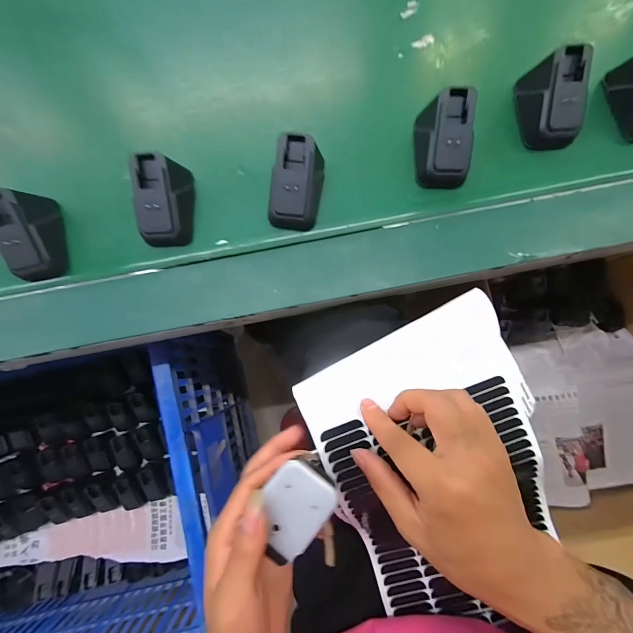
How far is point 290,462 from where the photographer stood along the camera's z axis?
0.204 metres

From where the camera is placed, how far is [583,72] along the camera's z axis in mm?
262

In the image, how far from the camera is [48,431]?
0.575 metres

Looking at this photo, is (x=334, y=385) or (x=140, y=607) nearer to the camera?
(x=334, y=385)

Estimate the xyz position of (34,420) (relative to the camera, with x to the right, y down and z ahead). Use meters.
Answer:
(-0.525, 0.195, 0.562)

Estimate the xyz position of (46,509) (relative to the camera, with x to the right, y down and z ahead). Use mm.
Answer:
(-483, 348, 537)

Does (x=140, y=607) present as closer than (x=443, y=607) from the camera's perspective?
No

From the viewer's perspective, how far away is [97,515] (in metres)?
0.559

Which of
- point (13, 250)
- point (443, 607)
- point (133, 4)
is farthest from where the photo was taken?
point (133, 4)

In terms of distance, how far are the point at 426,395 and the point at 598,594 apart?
161 millimetres

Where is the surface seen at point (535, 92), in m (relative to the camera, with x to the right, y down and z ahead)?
(0.184, -0.188, 0.275)

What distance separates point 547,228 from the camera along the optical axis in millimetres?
281

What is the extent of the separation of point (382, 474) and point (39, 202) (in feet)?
1.134

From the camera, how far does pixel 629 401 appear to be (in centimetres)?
66.5

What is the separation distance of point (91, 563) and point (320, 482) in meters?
0.670

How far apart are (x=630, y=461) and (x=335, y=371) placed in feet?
2.601

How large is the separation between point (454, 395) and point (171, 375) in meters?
0.288

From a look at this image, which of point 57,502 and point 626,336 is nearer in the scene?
point 57,502

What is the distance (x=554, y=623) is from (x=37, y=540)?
789 millimetres

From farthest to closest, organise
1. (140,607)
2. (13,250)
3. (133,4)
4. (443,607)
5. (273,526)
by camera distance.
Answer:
(133,4)
(140,607)
(443,607)
(13,250)
(273,526)

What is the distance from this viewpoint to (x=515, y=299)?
2.362 feet

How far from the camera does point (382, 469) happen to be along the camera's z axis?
8.94 inches

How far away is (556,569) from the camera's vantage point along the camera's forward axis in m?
0.197
